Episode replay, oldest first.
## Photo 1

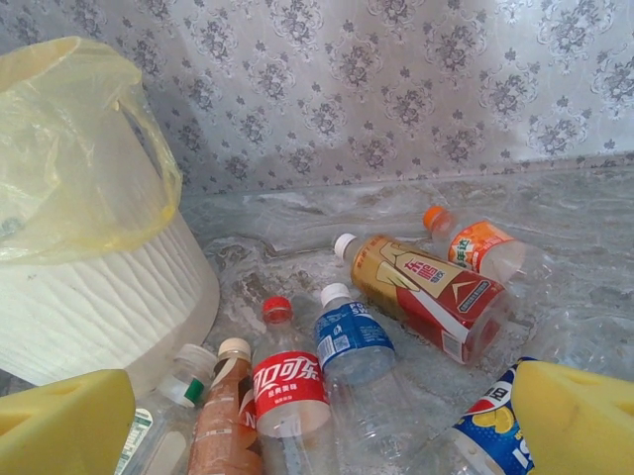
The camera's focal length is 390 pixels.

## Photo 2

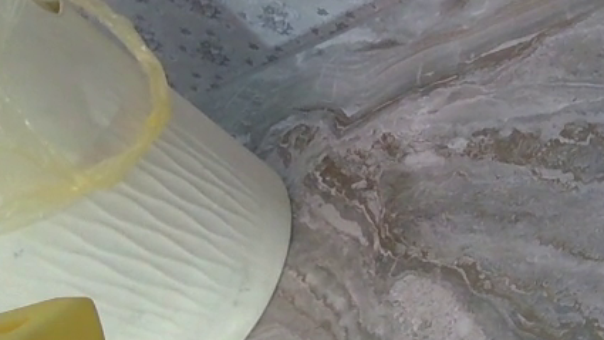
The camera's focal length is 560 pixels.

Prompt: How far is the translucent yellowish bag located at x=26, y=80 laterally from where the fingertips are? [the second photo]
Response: left by 0.181 m

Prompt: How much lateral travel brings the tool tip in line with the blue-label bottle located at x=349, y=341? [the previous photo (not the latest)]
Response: right by 0.025 m

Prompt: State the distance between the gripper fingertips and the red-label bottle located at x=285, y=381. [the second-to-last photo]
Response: 0.234 m

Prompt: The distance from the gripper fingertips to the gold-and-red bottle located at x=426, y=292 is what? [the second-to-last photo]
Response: 0.255 m

